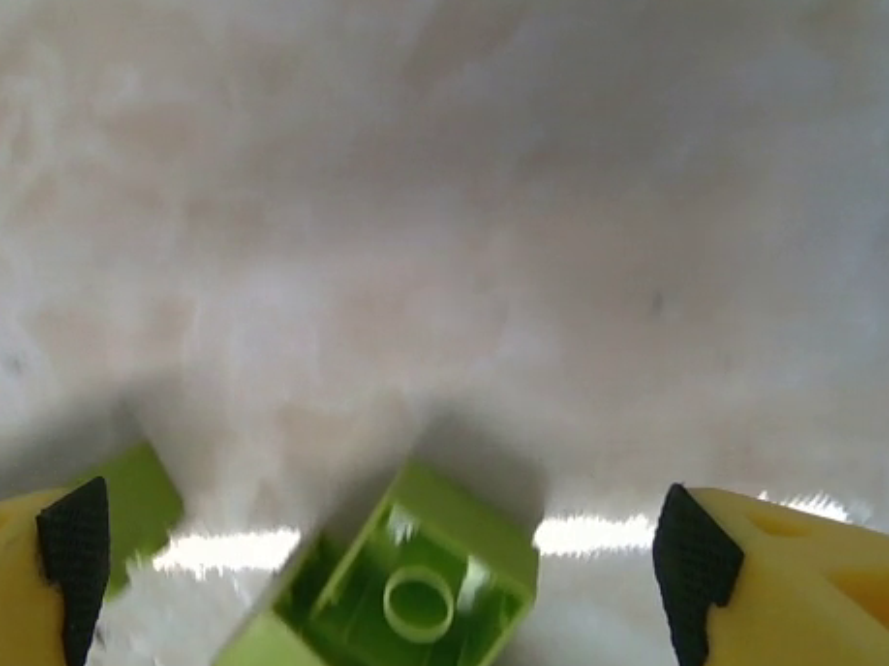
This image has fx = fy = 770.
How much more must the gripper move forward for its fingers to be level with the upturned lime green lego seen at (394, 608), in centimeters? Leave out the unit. 2.8
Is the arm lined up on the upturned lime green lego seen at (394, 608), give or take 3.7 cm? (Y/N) N
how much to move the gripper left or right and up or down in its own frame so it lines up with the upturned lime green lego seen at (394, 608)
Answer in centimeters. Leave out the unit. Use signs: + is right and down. 0.3, 5.1
